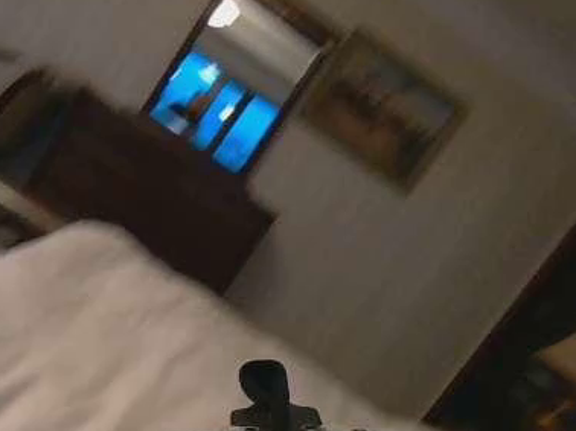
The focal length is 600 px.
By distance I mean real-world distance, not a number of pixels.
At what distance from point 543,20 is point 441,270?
1.454 m

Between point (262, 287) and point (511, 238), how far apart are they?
5.034 feet

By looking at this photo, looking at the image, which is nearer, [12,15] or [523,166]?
[12,15]

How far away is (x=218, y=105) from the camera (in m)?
3.477

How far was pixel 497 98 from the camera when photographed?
3.679 m

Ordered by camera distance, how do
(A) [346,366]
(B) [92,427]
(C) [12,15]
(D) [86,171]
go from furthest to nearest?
(A) [346,366]
(C) [12,15]
(D) [86,171]
(B) [92,427]

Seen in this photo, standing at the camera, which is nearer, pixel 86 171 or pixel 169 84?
pixel 86 171

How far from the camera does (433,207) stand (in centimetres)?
369.8

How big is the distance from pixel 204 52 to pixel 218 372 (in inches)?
104.82

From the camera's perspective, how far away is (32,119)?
9.793 feet

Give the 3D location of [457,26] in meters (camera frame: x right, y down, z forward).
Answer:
(0.955, -1.061, 3.630)

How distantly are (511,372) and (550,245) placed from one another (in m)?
0.830

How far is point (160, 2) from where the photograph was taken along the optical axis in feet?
11.206

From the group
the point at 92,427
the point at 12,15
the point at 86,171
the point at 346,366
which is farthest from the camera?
the point at 346,366

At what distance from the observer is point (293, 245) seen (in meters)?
3.625

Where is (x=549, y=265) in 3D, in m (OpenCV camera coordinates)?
(1.560, 0.310, 3.723)

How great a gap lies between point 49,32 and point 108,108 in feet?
2.587

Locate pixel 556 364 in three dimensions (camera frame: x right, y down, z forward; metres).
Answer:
(1.077, 0.603, 2.450)

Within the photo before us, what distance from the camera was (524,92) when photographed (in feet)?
12.117

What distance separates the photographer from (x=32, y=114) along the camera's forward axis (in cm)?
294.2

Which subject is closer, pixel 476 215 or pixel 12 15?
pixel 12 15

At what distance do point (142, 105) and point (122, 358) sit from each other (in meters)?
2.756

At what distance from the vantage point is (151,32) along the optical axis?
342.6 cm
